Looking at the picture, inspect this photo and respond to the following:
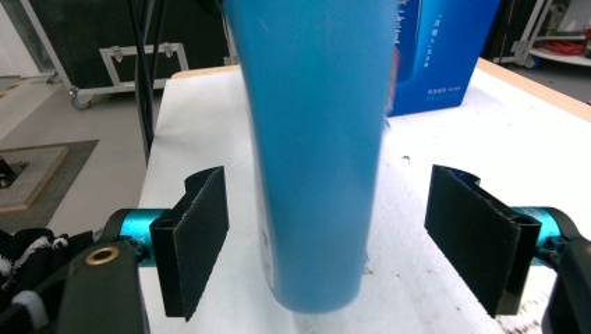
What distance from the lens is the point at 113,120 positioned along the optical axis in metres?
1.799

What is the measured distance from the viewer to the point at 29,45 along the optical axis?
2.337m

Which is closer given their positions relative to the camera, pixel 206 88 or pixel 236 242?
pixel 236 242

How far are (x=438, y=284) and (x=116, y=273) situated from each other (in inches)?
7.93

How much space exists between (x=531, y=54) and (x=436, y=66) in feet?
9.045

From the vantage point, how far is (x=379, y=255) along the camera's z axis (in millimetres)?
219

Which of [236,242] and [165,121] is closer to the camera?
[236,242]

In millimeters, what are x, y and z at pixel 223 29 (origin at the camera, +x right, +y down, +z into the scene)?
(-406, -783, 1725)

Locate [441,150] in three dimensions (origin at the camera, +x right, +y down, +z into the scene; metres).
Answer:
(0.154, -0.017, 0.319)

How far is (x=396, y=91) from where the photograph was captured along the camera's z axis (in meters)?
0.356

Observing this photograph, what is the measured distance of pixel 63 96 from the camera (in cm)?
208.8

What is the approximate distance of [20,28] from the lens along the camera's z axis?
2.264 meters

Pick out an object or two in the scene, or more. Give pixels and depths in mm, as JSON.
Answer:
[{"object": "bottle", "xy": [314, 139], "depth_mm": 99}, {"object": "blue box", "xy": [446, 48], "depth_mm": 338}]

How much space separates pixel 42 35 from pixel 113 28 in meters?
0.369

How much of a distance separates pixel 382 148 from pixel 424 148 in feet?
0.146

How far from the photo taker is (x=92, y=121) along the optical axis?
1785 millimetres

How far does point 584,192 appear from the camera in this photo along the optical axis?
0.265m
